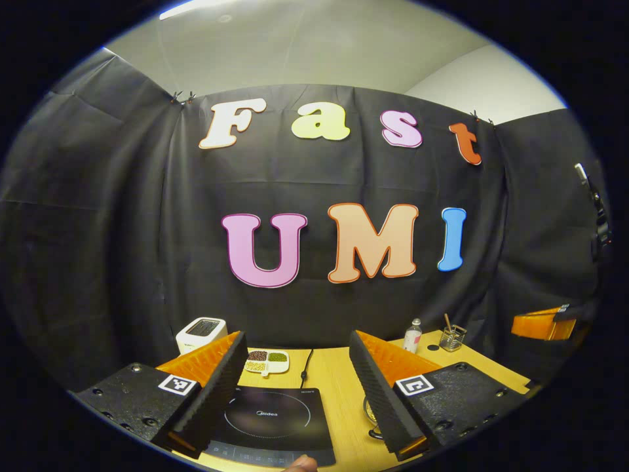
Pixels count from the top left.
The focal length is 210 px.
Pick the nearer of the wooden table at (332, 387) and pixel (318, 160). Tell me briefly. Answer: The wooden table at (332, 387), by the look of it.
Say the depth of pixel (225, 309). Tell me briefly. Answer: Roughly 692 mm from the viewpoint.
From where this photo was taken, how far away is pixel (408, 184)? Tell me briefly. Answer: The depth is 709 mm.
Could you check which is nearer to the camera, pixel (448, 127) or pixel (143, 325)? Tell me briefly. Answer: Pixel (143, 325).
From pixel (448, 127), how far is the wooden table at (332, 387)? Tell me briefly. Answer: Around 1273 mm.
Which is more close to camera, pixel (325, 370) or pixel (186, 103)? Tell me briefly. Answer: Pixel (325, 370), I think.
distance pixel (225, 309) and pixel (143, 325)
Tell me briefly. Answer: 345 mm or so.
